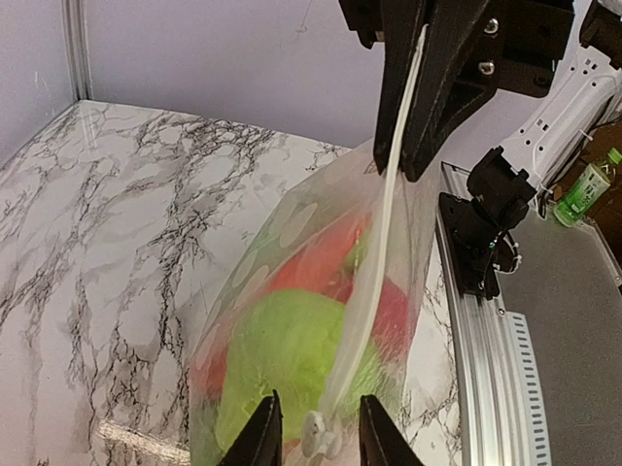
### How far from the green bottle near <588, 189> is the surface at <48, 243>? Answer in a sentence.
Between the surface at <48, 243> and the green bottle near <588, 189>, the distance is 926 millimetres.

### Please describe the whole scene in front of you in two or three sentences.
A translucent plastic bag with green and red things inside is above a white marble-look surface with dark veins. Black gripper parts reach in from the top and bottom of the view, near the bag's pale edge. On the right there is more black robotic hardware and a green bottle, with a plain pale wall behind the surface.

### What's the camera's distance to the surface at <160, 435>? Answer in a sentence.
In this image, the depth of the surface at <160, 435> is roughly 222 millimetres.

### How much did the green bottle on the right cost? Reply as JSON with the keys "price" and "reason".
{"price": null, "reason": "The photo doesn't show what the bottle cost, so I can't tell."}

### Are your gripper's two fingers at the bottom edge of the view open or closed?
Open, with a gap between them

